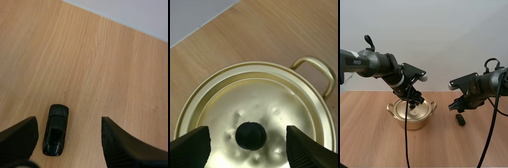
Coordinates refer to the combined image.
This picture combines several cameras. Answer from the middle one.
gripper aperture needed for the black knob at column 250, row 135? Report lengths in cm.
Close to 3.1 cm.
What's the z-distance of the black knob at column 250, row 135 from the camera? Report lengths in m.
Its depth is about 0.139 m.
